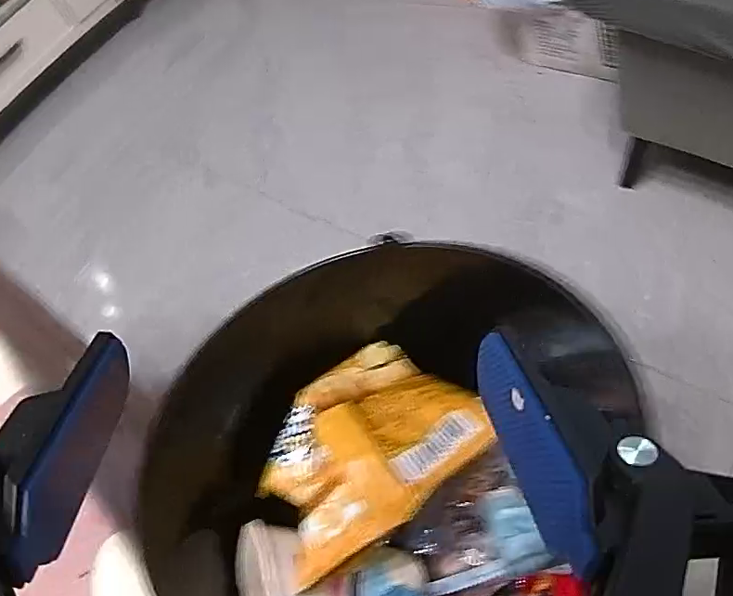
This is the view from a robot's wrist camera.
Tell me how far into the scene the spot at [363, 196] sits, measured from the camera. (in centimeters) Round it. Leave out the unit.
90
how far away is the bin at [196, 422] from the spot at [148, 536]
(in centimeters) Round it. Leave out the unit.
7
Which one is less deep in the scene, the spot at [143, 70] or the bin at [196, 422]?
bin at [196, 422]
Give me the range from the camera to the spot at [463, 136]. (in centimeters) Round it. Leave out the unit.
89
